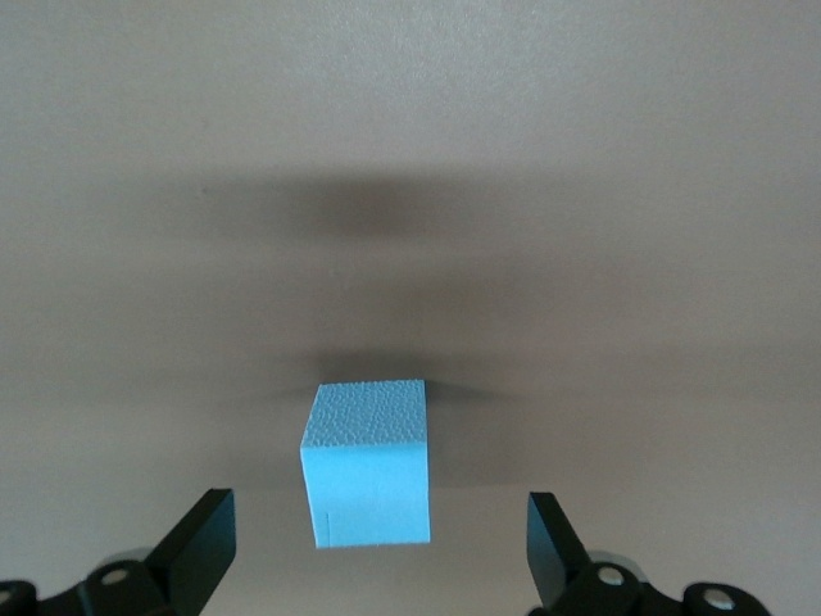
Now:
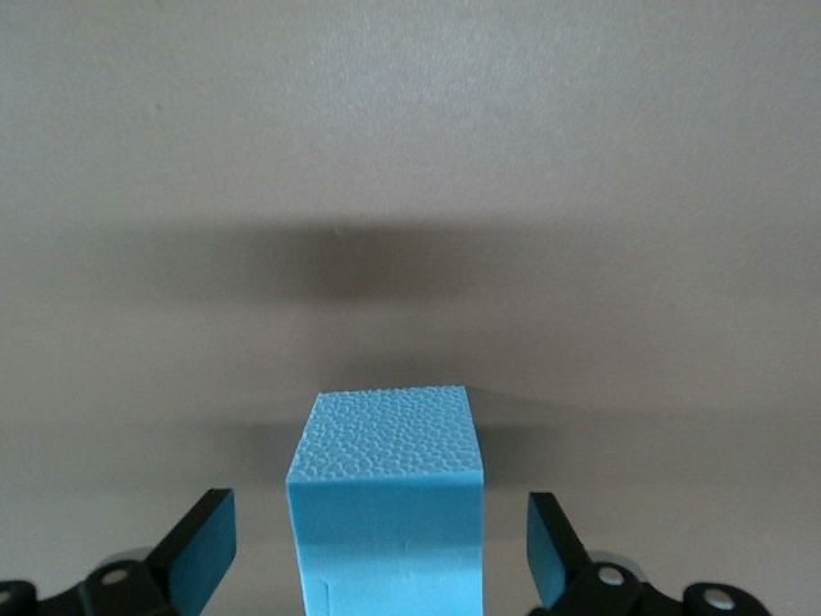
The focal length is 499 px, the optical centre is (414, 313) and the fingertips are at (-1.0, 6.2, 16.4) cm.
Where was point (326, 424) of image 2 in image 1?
[326, 408]
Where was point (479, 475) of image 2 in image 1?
[424, 445]
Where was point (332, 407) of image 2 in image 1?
[330, 396]
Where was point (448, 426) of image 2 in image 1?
[408, 411]
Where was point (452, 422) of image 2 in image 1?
[411, 408]
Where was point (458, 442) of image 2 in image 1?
[413, 422]
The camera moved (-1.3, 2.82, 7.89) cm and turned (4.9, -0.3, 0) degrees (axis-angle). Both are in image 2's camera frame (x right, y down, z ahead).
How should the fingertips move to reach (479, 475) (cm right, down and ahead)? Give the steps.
Same point in image 1: (424, 445)
Lens distortion: small
With the camera's turn undone = (424, 445) rotated by (-4.9, 0.3, 0) degrees = (427, 492)
Disparity in x = 427 - 479 = -52 px
Pixels from centre = 427 - 414 = 13 px
Depth = (focal length * move right - pixels from centre * move ahead) / disparity = (499 * (-1.3) - 13 * 7.89) / (-52) = (-648.7 - 102.57) / (-52) = -751.27 / (-52) = 14.4 cm
Right of the camera = (x - centre x) * depth / focal length = (479 - 414) * 14.4 / 499 = 1.9 cm
Down from the camera = (y - centre y) * depth / focal length = (475 - 313) * 14.4 / 499 = 4.7 cm
From the fingertips = (right, down, depth) - fingertips = (1.9, 4.7, 14.4) - (-1.0, 6.2, 16.4) = (2.9, -1.5, -2.0) cm
Between the fingers? maybe
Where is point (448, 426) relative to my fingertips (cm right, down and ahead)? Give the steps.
Same point in image 1: (408, 411)
Lens distortion: small
With the camera's turn undone = (408, 411) rotated by (-4.9, 0.3, 0) degrees = (411, 456)
Disparity in x = 411 - 448 = -37 px
Pixels from centre = 411 - 414 = -3 px
Depth = (focal length * move right - pixels from centre * move ahead) / disparity = (499 * (-1.3) - (-3) * 7.89) / (-37) = (-648.7 - (-23.67)) / (-37) = -625.03 / (-37) = 16.9 cm
Right of the camera = (x - centre x) * depth / focal length = (448 - 414) * 16.9 / 499 = 1.2 cm
Down from the camera = (y - centre y) * depth / focal length = (426 - 313) * 16.9 / 499 = 3.8 cm
From the fingertips = (right, down, depth) - fingertips = (1.2, 3.8, 16.9) - (-1.0, 6.2, 16.4) = (2.2, -2.4, 0.5) cm
Between the fingers? no
